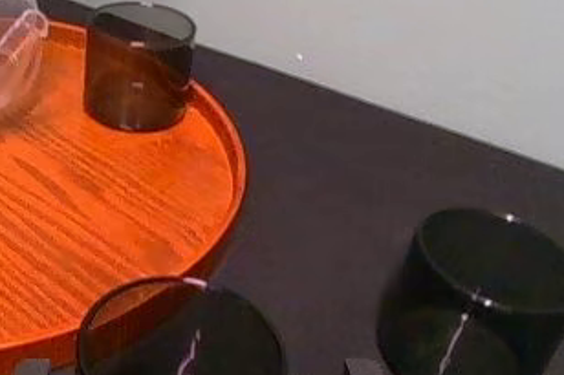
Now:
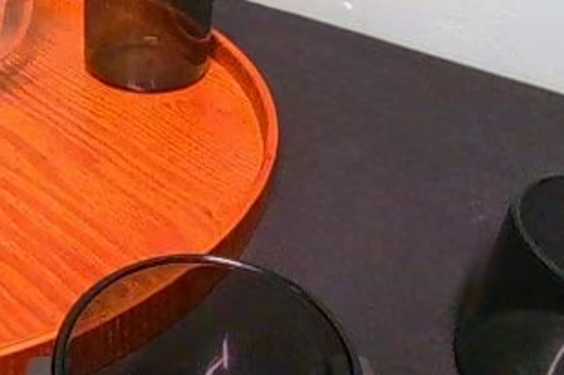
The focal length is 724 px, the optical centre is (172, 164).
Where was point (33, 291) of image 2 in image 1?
[61, 291]
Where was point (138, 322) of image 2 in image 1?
[154, 311]
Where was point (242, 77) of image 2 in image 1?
[214, 120]
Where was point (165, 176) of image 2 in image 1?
[156, 202]
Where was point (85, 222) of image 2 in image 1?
[96, 238]
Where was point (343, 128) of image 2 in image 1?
[296, 164]
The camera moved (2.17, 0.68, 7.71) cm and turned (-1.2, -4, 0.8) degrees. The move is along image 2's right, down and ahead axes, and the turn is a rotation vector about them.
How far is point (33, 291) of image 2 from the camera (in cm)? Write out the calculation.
In image 1: (61, 291)
Lens distortion: small
Without the rotation = (61, 291) rotated by (1.2, 4, -0.8) degrees = (114, 276)
Shift in x = 114 - 33 = 81 px
Pixels from centre = 114 - 172 = -58 px
Depth = (focal length * move right - pixels from centre * move ahead) / shift = (724 * 2.17 - (-58) * 7.71) / 81 = (1571.08 - (-447.18)) / 81 = 2018.26 / 81 = 24.9 cm
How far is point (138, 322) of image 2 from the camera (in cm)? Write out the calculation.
In image 1: (154, 311)
Lens distortion: small
Without the rotation = (154, 311) rotated by (1.2, 4, -0.8) degrees = (206, 295)
Shift in x = 206 - 138 = 68 px
Pixels from centre = 206 - 172 = 34 px
Depth = (focal length * move right - pixels from centre * move ahead) / shift = (724 * 2.17 - 34 * 7.71) / 68 = (1571.08 - 262.14) / 68 = 1308.94 / 68 = 19.2 cm
